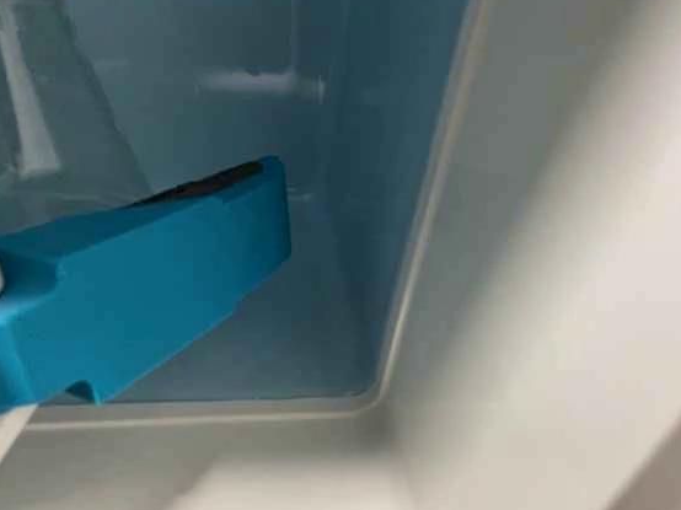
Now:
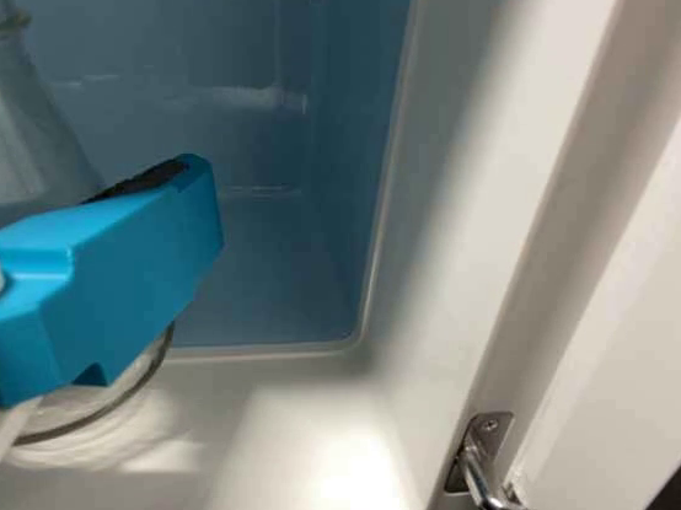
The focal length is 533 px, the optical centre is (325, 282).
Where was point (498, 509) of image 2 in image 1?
out of view
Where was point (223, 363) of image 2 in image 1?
[203, 421]
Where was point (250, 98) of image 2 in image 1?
[257, 84]
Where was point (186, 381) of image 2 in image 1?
[154, 446]
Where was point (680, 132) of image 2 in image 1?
out of view
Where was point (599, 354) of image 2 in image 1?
out of view
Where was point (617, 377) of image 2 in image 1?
out of view
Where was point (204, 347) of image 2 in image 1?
[182, 397]
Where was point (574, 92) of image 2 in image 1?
out of view
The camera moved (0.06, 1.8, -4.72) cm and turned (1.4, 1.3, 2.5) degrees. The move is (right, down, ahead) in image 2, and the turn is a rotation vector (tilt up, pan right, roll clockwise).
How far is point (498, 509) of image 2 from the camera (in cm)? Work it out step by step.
Same point in image 1: out of view, so can't triangulate
Estimated depth ≈ 13.8 cm
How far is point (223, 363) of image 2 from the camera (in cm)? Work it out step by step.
Same point in image 1: (203, 421)
Lens distortion: small
Corrected for the turn = (203, 421) rotated by (-1.4, -1.3, -2.5) degrees = (196, 441)
Disparity in y = 441 - 363 = 78 px
Pixels from centre = 441 - 282 = 159 px
Depth = (focal length × move down - pixels from centre × move ahead) / disparity = (533 × 1.8 - 159 × (-4.72)) / 78 = (959.4 - (-750.48)) / 78 = 1709.88 / 78 = 21.9 cm
